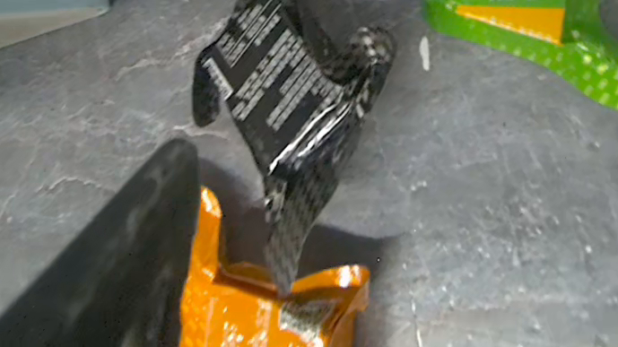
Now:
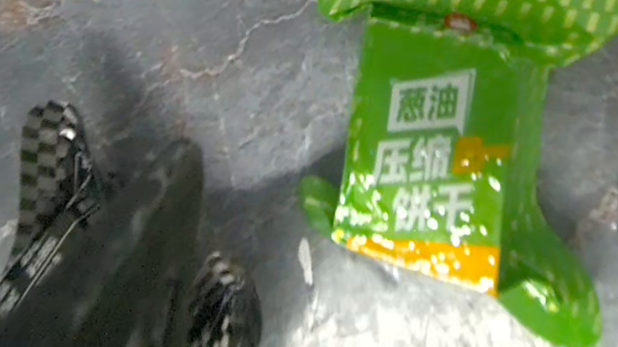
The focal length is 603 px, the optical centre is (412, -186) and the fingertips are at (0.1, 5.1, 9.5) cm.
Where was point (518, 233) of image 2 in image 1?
[581, 21]
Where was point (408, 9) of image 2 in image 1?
out of view
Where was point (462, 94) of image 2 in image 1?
out of view
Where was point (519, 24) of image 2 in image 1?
out of view
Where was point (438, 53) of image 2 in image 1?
out of view
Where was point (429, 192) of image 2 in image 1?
out of view
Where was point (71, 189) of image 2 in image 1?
out of view
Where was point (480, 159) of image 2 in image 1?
out of view
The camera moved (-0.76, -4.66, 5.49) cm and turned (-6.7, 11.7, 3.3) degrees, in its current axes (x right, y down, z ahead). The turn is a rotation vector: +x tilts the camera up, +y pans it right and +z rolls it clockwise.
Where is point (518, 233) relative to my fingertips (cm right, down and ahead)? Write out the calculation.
Match in image 1: (581, 21)
Lens distortion: small
Without the rotation = (581, 21) rotated by (6.7, -11.7, -3.3) degrees = (459, -67)
Parallax in y = -67 - 233 = -300 px
Pixels from centre = -67 - (-186) = 119 px
Depth = (focal length * move down - pixels from centre * move ahead) / parallax = (603 * (-4.66) - 119 * 5.49) / (-300) = (-2809.98 - 653.31) / (-300) = -3463.29 / (-300) = 11.5 cm
Right of the camera: about 2.0 cm
Down from the camera: about 7.5 cm
Offset = (right, down, depth) - fingertips = (2.0, 7.5, 11.5) - (0.1, 5.1, 9.5) = (1.9, 2.4, 2.0) cm
Between the fingers? no
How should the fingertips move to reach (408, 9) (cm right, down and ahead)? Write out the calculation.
Match in image 1: out of view, so can't triangulate
Estimated depth: about 12.5 cm
Right of the camera: about -0.1 cm
Down from the camera: about 3.8 cm
Offset = (right, down, depth) - fingertips = (-0.1, 3.8, 12.5) - (0.1, 5.1, 9.5) = (-0.2, -1.3, 3.0) cm
Between the fingers? no
